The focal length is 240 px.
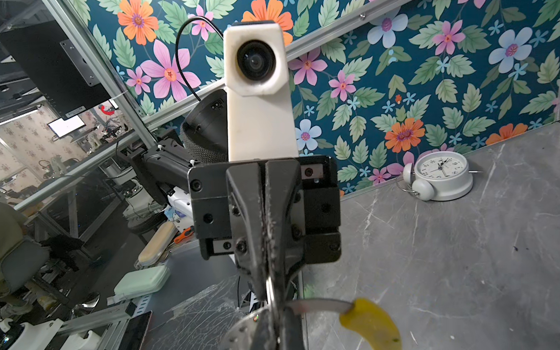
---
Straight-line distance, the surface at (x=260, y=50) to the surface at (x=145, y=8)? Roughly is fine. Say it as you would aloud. fifty-seven centimetres
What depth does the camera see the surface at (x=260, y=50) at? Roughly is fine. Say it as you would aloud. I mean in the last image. fifteen centimetres
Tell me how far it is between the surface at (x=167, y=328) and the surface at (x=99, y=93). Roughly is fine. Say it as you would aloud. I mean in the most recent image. sixty-five centimetres
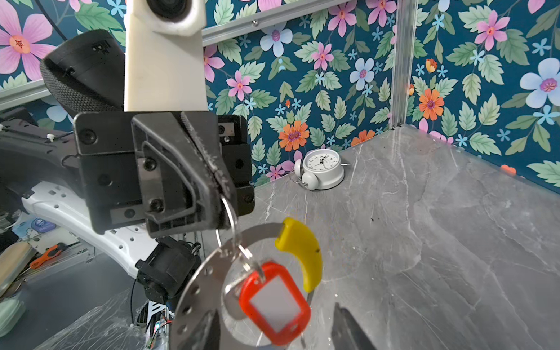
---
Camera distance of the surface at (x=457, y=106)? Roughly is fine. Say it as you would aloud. sixty-seven centimetres
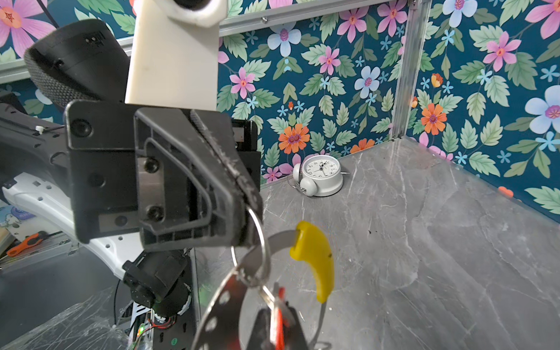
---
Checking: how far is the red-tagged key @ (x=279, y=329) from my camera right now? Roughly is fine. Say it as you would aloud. eight centimetres
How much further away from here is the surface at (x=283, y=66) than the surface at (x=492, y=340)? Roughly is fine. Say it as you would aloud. twenty-nine centimetres
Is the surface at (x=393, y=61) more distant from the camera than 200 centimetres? no
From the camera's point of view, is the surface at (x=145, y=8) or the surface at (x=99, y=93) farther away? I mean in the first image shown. the surface at (x=99, y=93)
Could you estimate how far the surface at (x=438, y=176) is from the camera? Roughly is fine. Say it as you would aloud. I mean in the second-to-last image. sixty-one centimetres
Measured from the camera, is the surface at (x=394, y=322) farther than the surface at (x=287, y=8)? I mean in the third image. no
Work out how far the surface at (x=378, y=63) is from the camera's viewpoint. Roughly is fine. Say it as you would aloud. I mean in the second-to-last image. seventy-seven centimetres
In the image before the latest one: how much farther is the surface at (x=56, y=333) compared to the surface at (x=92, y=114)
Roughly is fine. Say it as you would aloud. thirty-six centimetres
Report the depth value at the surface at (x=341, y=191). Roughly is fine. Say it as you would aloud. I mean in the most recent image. sixty-five centimetres
